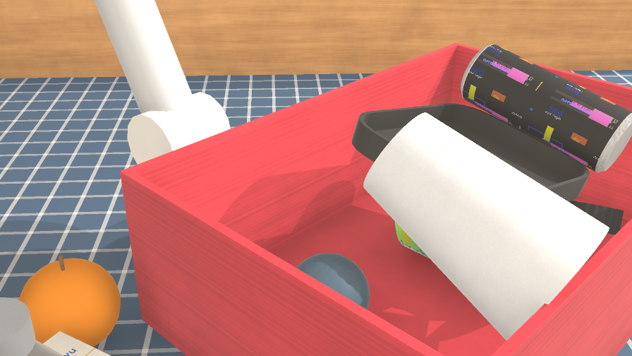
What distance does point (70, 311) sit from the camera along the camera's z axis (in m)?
0.418

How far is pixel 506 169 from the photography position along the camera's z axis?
0.344 metres

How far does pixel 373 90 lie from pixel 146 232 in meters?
0.247

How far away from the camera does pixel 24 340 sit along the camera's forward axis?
260 mm

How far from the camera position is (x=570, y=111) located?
1.693 ft

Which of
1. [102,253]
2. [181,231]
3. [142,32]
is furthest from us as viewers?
[102,253]

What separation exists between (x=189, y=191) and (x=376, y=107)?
0.204 meters

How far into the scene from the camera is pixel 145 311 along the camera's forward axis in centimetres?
47.1

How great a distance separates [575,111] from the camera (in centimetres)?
51.5

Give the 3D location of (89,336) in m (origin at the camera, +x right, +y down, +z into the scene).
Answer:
(-0.144, 0.101, 0.428)

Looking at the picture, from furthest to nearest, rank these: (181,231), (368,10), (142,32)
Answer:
(368,10) > (142,32) > (181,231)

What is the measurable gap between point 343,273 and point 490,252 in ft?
0.437

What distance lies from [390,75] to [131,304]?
0.290 m

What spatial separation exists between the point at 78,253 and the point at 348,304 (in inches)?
12.58

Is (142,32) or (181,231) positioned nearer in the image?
(181,231)

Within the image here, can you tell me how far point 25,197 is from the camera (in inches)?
24.80

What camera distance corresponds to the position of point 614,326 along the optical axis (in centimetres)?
41.6

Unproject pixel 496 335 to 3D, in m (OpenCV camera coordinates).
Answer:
(0.125, 0.109, 0.465)

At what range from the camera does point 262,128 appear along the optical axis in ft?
1.629

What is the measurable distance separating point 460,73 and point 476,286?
0.374 meters

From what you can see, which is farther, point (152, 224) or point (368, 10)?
point (368, 10)

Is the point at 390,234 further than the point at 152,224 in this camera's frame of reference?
Yes

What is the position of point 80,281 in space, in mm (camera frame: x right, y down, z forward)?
(-150, 66, 428)
